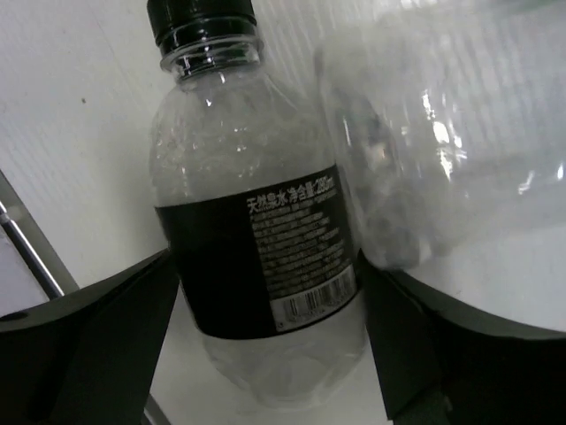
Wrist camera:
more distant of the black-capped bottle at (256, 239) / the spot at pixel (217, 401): spot at pixel (217, 401)
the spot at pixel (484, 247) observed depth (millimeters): 135
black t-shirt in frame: no
